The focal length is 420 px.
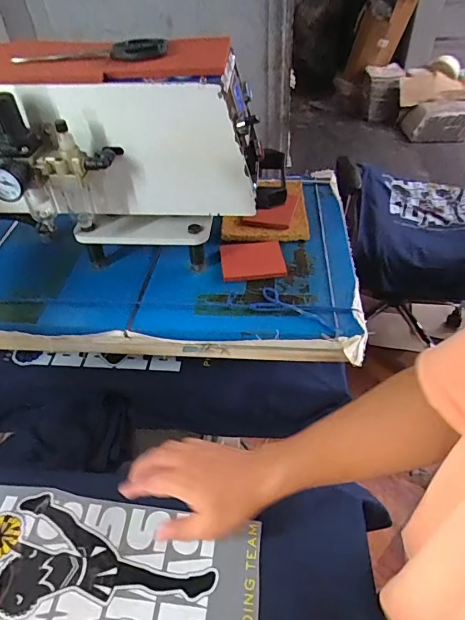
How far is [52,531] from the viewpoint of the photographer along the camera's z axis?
0.48 metres

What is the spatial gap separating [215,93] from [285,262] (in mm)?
255

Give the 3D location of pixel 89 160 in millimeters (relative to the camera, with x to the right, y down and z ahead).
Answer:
(-163, -170, 474)

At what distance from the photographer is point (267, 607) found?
1.383 ft

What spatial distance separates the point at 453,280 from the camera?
1510 mm

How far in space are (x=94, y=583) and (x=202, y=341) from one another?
0.28m

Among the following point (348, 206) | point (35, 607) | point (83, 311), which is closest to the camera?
point (35, 607)

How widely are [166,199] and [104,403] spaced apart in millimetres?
332

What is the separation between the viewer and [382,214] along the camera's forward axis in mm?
1533

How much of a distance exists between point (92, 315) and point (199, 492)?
27.4 centimetres

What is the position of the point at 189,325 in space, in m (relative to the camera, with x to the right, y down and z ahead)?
(-0.056, 0.019, 0.545)

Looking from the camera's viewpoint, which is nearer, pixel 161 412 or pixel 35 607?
pixel 35 607

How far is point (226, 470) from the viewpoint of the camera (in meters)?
0.41

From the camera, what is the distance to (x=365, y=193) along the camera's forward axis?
1481 mm

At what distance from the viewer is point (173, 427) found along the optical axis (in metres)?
0.66

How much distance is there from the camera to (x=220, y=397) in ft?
2.12

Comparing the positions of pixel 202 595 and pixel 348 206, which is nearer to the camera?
pixel 202 595

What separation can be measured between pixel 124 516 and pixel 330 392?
32.8 centimetres

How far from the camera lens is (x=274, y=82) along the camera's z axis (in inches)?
59.01

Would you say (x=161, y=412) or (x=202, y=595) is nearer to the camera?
(x=202, y=595)

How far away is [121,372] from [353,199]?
1.10 m

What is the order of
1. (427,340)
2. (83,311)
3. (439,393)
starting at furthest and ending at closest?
(427,340)
(83,311)
(439,393)

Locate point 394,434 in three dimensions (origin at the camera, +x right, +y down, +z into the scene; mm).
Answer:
(158, 121, 408)
